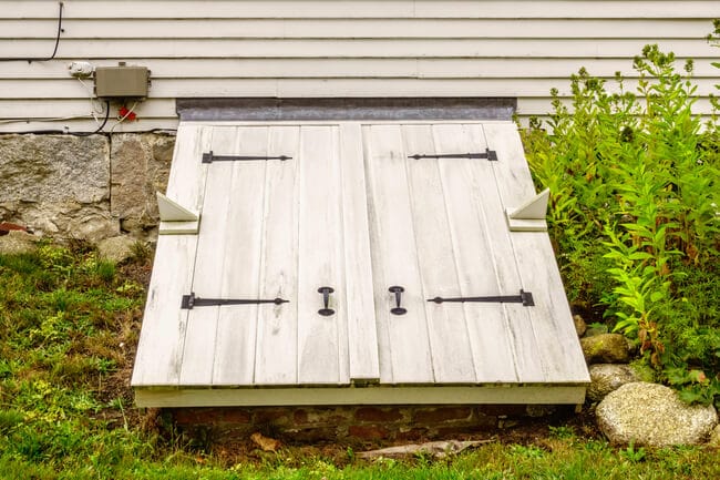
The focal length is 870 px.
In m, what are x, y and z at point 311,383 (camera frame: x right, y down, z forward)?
(-0.26, 0.76, 4.60)

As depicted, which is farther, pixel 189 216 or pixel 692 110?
pixel 692 110

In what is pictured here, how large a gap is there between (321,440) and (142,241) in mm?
2885

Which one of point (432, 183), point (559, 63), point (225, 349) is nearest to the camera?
point (225, 349)

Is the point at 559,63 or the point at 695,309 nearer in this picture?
the point at 695,309

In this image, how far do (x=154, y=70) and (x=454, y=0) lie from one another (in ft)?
7.89

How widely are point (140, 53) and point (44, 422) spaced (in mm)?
3170

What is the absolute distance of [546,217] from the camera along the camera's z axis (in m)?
5.81

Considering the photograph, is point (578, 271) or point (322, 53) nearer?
point (578, 271)

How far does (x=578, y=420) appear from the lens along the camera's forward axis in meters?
4.85

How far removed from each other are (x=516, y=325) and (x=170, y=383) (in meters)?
1.94

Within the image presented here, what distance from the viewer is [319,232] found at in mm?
5414

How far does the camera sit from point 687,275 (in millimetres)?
4957

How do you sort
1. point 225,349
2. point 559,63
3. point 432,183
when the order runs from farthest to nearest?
point 559,63 > point 432,183 > point 225,349

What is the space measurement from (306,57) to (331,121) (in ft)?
1.99

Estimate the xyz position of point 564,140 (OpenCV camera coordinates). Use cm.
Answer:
(141, -69, 599)

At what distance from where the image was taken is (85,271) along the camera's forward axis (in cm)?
653

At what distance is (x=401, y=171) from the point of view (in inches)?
231

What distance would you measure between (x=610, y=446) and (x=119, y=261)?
395cm

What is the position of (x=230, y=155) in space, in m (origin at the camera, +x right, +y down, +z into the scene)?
(-0.89, -0.58, 5.95)

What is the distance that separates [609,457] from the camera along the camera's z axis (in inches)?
171

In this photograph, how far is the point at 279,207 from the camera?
5574 millimetres

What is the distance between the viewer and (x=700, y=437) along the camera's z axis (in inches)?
176
